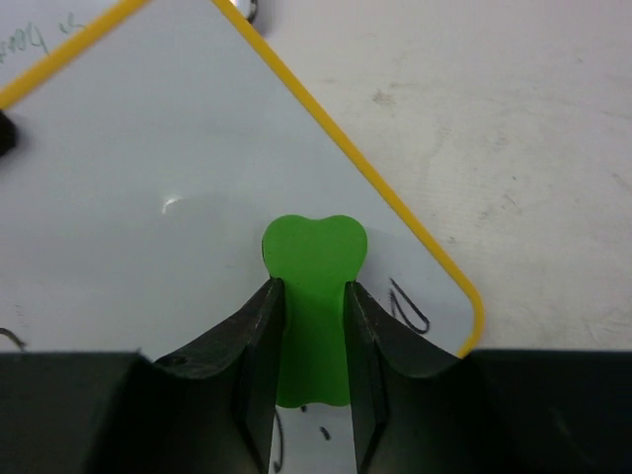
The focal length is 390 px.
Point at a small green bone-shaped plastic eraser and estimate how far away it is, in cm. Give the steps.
Pixel: (317, 256)
Edge pixels: (315, 220), (315, 401)
Span in pixels = 401 - 220 = 181 px
Real span ≈ 6.7 cm
Depth = focal length · real span / span in pixels = 390 · 6.7 / 181 = 14.4 cm
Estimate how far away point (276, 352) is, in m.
0.117
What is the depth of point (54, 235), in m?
0.134
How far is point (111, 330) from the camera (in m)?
0.139
